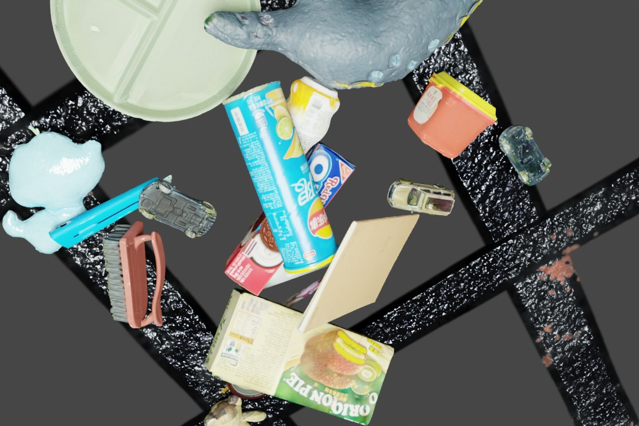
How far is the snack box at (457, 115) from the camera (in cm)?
67.1
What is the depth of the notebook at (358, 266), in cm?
69.6
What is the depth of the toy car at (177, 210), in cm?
69.4
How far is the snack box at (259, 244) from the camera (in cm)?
69.8
